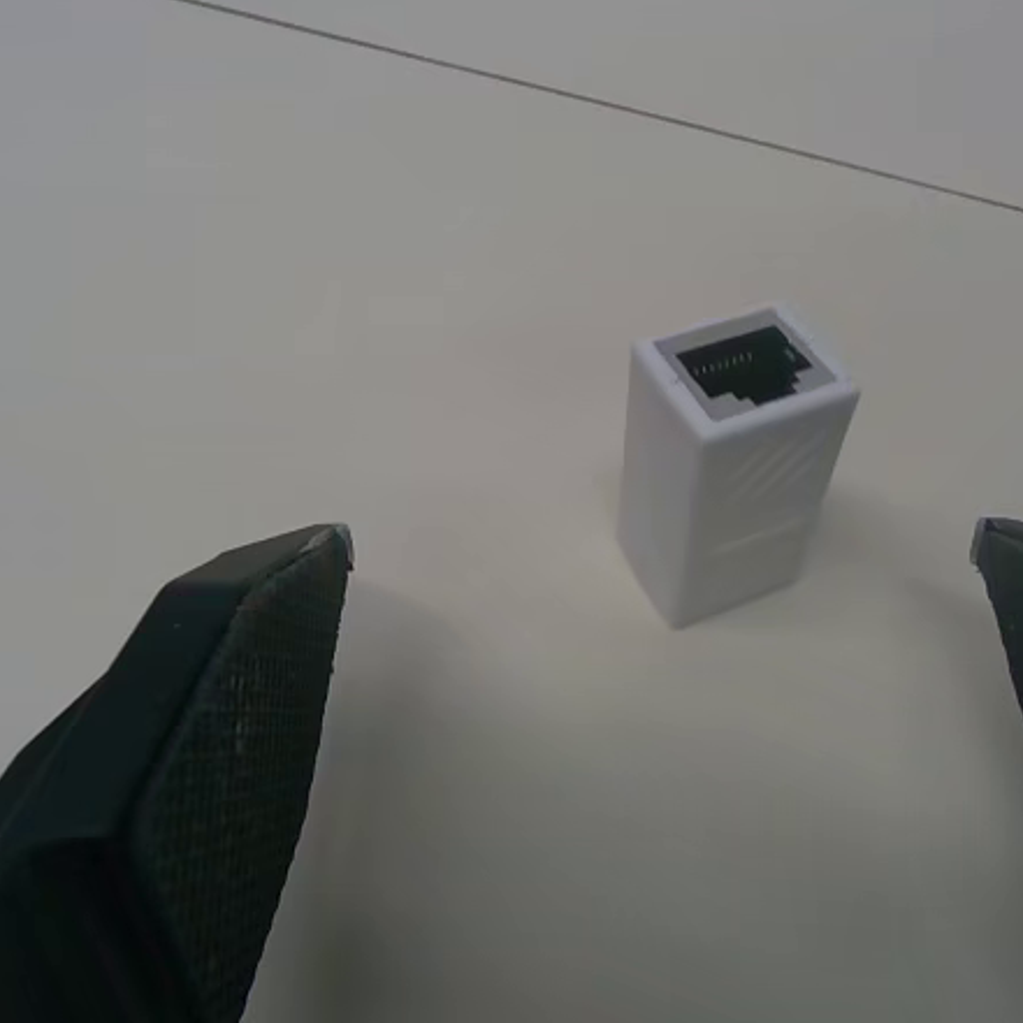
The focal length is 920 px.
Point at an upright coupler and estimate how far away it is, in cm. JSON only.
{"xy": [731, 465], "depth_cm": 9.9}
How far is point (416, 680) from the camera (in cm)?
11.4
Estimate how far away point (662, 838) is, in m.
0.10
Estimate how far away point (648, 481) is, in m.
0.11
